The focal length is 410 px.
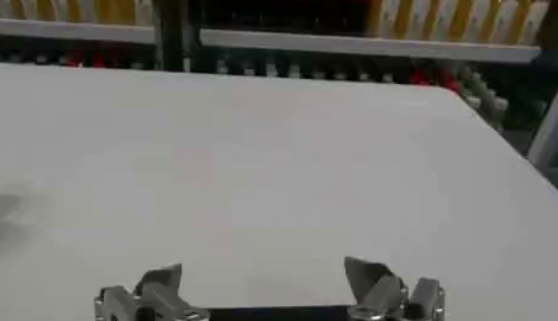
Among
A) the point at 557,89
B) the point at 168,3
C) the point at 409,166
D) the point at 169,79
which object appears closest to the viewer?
the point at 409,166

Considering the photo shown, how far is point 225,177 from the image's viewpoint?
1.253 ft

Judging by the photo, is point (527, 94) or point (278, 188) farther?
point (527, 94)

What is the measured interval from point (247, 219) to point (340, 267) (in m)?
0.085

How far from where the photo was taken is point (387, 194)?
1.251ft

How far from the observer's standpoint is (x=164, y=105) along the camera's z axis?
1.654ft

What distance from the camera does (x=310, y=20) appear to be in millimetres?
1090

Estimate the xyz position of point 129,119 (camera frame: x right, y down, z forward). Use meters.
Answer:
(-0.173, -0.047, 0.466)

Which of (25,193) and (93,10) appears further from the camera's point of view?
(93,10)

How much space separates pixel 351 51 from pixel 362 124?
2.110 ft

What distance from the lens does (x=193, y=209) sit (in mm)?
335

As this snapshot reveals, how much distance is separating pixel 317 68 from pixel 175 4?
1.639 ft

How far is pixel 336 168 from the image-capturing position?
411mm

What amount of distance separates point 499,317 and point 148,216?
10.29 inches

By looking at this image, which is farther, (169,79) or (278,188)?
(169,79)

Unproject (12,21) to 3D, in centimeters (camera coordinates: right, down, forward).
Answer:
(-68.7, -35.8, 103.3)

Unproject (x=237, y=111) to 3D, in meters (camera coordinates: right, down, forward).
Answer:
(-0.051, -0.059, 0.507)

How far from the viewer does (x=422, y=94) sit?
60.9 centimetres

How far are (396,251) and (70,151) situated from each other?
0.319m

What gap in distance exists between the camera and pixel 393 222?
34.5 cm

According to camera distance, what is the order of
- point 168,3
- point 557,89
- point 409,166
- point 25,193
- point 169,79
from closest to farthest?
1. point 25,193
2. point 409,166
3. point 169,79
4. point 168,3
5. point 557,89

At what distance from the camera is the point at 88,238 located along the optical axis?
294 mm

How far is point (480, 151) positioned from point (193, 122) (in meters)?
0.327
